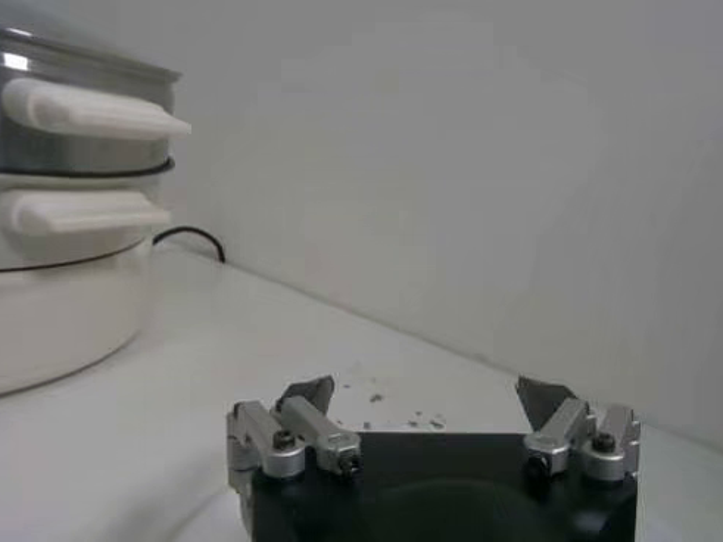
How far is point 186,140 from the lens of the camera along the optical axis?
0.66m

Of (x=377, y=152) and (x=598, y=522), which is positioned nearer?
(x=598, y=522)

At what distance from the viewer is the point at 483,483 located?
0.14 metres

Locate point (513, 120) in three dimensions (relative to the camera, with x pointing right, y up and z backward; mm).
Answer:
(150, 148, -470)

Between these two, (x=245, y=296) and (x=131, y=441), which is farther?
(x=245, y=296)

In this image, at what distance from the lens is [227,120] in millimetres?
621

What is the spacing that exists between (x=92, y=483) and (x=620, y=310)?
1.459 ft

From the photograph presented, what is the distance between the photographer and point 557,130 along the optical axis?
45.2 centimetres

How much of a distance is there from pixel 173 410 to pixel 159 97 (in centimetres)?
21.9

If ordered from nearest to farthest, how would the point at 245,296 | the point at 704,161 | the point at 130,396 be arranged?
the point at 130,396 < the point at 704,161 < the point at 245,296

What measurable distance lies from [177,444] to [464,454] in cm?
23.2

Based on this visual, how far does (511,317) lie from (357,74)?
0.31 m

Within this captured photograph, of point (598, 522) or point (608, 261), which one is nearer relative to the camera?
point (598, 522)

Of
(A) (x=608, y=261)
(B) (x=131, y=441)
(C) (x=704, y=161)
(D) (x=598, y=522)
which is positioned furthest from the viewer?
(A) (x=608, y=261)

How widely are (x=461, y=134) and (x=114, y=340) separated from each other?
14.37 inches

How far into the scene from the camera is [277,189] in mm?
606

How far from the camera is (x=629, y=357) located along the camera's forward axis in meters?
0.46

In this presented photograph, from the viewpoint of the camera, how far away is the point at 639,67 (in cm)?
41.2

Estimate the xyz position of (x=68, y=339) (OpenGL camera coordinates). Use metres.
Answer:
(-0.195, -0.046, -0.343)

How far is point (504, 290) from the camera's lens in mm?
503

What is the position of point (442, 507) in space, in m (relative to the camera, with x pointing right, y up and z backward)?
(0.022, -0.063, -0.128)

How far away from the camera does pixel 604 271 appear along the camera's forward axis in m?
0.46

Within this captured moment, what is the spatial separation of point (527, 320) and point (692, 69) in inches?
10.64
